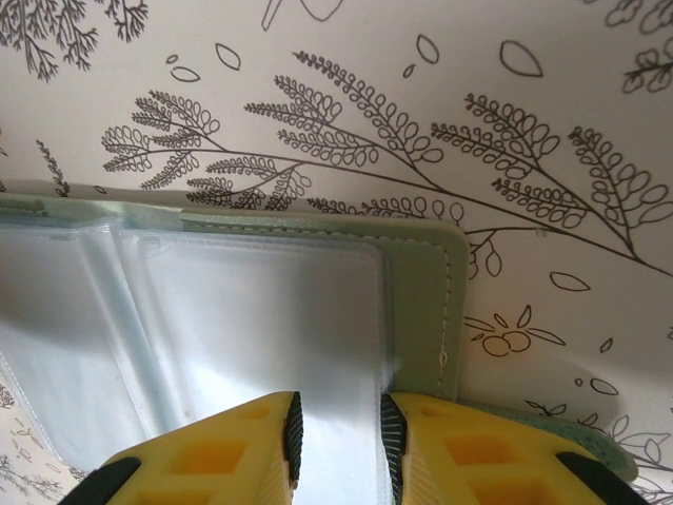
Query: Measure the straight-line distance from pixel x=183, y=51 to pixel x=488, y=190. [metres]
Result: 0.059 metres
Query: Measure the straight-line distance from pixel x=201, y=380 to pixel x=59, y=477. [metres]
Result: 0.145 metres
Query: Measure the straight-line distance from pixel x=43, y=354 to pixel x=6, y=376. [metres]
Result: 0.045 metres
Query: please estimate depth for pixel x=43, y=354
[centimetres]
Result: 13.1 centimetres
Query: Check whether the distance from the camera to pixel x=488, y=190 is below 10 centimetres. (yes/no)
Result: Yes
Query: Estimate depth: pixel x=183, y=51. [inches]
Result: 2.9 inches
